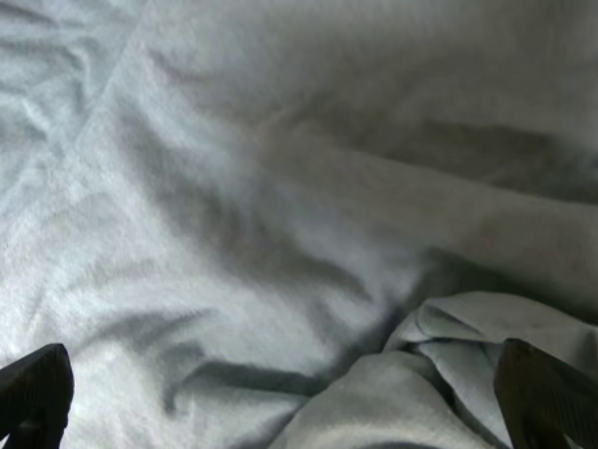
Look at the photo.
Query: The surface at (574, 419) from the surface at (17, 263), distance?
Result: Best guess: 0.201 m.
Query: How far is the surface at (236, 164) from the surface at (468, 233)?
Result: Looks like 0.088 m.
Query: If you measured from the camera, would the surface at (518, 192) or the surface at (17, 263) be closer?
Result: The surface at (518, 192) is nearer.
